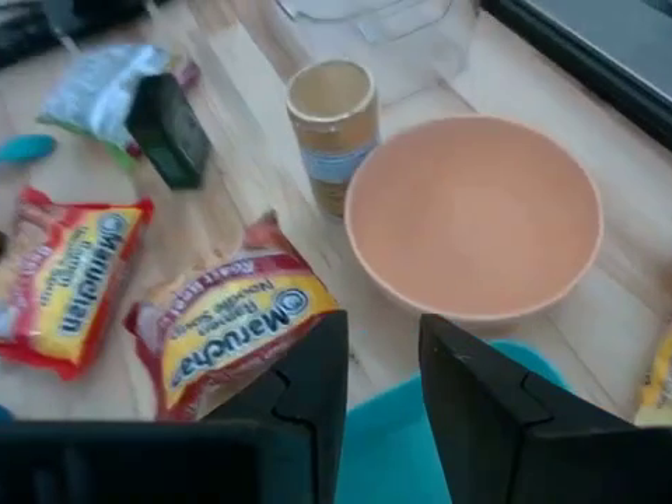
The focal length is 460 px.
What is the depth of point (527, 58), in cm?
43.6
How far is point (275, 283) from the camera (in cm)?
29.0
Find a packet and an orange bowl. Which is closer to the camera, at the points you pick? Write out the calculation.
Packet: at (217, 322), depth ≈ 27.4 cm
Orange bowl: at (475, 228), depth ≈ 33.3 cm
Depths: 27.4 < 33.3
Closer to the camera: packet
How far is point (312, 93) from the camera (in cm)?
29.4
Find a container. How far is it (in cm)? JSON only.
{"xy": [403, 37], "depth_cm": 36.8}
